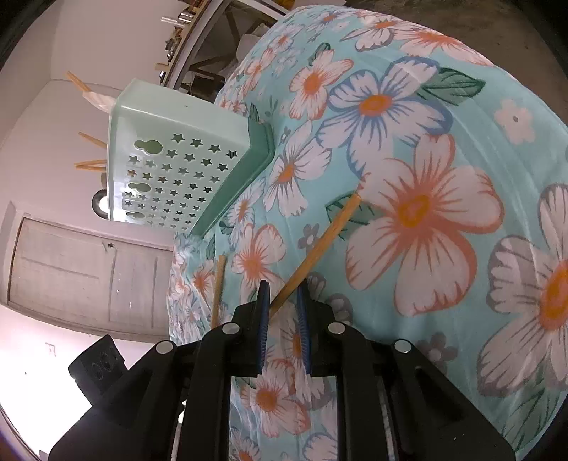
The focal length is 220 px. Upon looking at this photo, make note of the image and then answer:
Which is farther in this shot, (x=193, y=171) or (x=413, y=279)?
(x=193, y=171)

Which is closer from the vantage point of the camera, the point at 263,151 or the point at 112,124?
the point at 112,124

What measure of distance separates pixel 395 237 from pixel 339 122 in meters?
0.070

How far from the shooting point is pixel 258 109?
0.691 feet

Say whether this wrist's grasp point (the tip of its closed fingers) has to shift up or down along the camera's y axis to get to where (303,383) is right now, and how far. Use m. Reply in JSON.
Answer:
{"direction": "down", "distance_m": 0.045}

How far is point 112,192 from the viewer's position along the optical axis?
0.178 meters

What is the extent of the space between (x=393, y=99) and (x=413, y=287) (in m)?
0.084

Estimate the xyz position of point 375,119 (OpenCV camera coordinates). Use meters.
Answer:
(0.045, -0.055, 0.088)

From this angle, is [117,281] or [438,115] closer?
[438,115]

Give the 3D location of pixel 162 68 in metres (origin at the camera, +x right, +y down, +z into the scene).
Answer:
(-0.732, -1.020, 0.893)

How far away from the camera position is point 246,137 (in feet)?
0.577

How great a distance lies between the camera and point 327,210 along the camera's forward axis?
0.362 ft

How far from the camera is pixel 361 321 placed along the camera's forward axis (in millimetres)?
82

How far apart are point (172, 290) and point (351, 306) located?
1.194 ft

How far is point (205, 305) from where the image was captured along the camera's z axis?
0.757 feet

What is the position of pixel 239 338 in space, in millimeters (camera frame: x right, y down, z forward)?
(-16, 40, 75)

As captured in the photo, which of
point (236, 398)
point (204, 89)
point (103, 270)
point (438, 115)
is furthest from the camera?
point (204, 89)

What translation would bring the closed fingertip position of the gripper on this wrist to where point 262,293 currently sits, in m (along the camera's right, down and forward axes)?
(-0.010, -0.007, -0.024)

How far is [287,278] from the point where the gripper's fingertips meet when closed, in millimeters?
10

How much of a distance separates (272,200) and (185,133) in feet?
0.288

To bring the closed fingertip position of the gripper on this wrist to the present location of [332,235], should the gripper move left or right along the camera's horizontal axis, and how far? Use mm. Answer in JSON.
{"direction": "right", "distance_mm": 23}

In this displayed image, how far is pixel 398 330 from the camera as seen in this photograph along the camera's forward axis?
2.68 inches

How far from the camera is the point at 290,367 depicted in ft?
0.358

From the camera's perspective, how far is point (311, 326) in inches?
3.20

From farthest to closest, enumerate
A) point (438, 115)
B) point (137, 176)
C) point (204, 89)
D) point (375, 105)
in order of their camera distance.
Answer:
point (204, 89) → point (137, 176) → point (375, 105) → point (438, 115)

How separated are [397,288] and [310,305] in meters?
0.039

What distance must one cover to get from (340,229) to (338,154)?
0.040 metres
